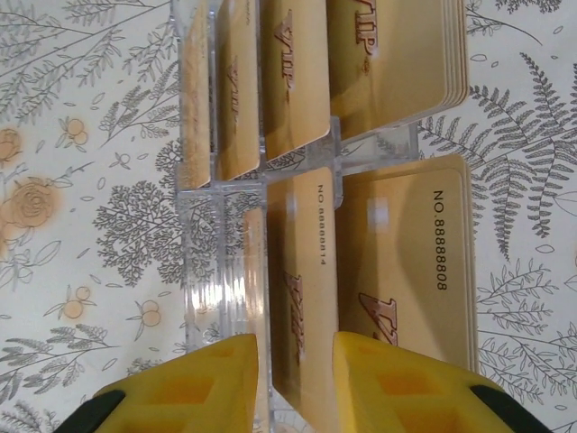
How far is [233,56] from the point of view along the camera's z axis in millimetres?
150

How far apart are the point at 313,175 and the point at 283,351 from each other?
0.070 m

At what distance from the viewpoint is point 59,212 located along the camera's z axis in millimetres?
207

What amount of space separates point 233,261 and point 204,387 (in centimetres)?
13.0

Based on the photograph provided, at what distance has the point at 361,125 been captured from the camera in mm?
107

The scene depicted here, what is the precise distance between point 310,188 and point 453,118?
0.401ft

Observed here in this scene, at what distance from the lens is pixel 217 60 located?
171mm

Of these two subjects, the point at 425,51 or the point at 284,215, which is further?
the point at 284,215

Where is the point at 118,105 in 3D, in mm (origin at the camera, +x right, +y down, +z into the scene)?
(-102, -65, 205)

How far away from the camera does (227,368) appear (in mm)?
71

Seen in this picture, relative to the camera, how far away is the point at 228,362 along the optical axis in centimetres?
7.4

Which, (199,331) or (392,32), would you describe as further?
(199,331)

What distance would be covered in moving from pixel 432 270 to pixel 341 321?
0.044 meters

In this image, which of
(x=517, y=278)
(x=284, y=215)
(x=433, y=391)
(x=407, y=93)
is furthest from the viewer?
(x=517, y=278)

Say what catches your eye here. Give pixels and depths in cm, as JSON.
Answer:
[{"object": "credit cards", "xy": [302, 298], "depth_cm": 12.1}]

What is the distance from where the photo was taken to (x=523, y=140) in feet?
0.621

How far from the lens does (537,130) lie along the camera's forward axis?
0.189 metres

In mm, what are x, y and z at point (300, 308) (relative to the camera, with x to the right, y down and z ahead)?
(3, 32, 122)
